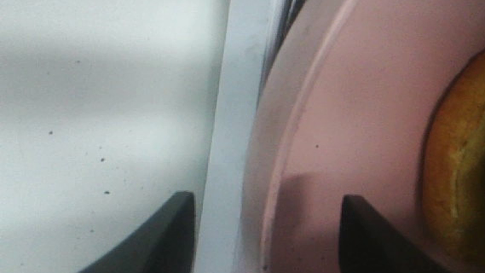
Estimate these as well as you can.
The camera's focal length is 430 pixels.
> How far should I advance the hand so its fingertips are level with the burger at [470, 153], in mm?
Still 40 millimetres.
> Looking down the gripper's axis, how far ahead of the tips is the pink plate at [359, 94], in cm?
4 centimetres.
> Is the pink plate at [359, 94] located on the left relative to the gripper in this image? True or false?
False
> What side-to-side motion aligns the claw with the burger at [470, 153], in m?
0.07 metres to the right.
